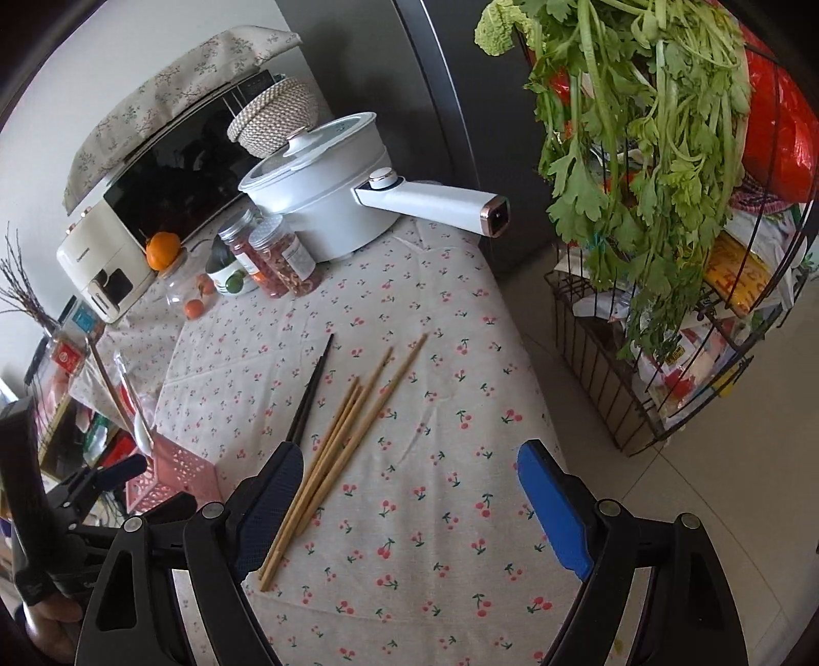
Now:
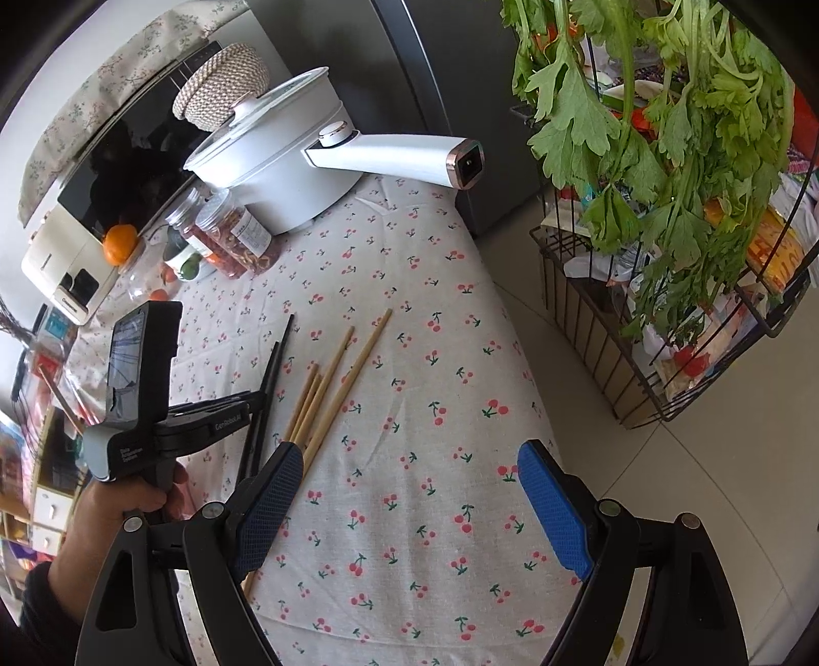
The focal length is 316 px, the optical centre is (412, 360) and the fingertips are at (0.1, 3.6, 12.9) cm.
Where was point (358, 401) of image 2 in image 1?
[394, 409]
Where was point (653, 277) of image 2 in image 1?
[638, 308]
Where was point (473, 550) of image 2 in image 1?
[491, 532]
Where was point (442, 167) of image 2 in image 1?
[477, 218]
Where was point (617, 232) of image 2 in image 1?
[608, 274]
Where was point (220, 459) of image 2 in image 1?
[255, 456]
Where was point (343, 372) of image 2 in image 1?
[381, 384]
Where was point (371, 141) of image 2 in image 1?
[415, 188]
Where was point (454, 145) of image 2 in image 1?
[487, 200]
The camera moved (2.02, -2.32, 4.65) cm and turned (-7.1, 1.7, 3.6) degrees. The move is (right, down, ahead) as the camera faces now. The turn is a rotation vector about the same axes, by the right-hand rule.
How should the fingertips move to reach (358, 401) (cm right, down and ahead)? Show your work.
Match in image 1: (394, 409)
Lens distortion: small
With the camera's turn undone = (394, 409) rotated by (7.1, -1.7, -3.6) degrees = (387, 371)
Shift in y = 371 - 401 = -30 px
Pixels from centre = 371 - 360 = 11 px
Depth = (focal length * move down - pixels from centre * move ahead) / shift = (316 * (-2.32) - 11 * 4.65) / (-30) = (-733.12 - 51.15) / (-30) = -784.27 / (-30) = 26.1 cm
Right of the camera = (x - centre x) * depth / focal length = (358 - 412) * 26.1 / 316 = -4.5 cm
Down from the camera = (y - centre y) * depth / focal length = (401 - 360) * 26.1 / 316 = 3.4 cm
From the fingertips = (right, down, depth) - fingertips = (-4.5, 3.4, 26.1) - (0.1, 3.6, 12.9) = (-4.6, -0.2, 13.2) cm
Would the fingertips close on that exact spot? no
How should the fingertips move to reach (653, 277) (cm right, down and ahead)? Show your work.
Match in image 1: (638, 308)
Lens distortion: significant, but it mostly cancels in the depth
With the camera's turn undone = (638, 308) rotated by (7.1, -1.7, -3.6) degrees = (626, 254)
Shift in x = 626 - 653 = -27 px
Pixels from centre = 626 - 412 = 214 px
Depth = (focal length * move right - pixels from centre * move ahead) / shift = (316 * 2.02 - 214 * 4.65) / (-27) = (638.32 - 995.1) / (-27) = -356.78 / (-27) = 13.2 cm
Right of the camera: about 13.3 cm
Down from the camera: about -4.6 cm
From the fingertips = (right, down, depth) - fingertips = (13.3, -4.6, 13.2) - (0.1, 3.6, 12.9) = (13.2, -8.2, 0.3) cm
Would the fingertips close on that exact spot? no
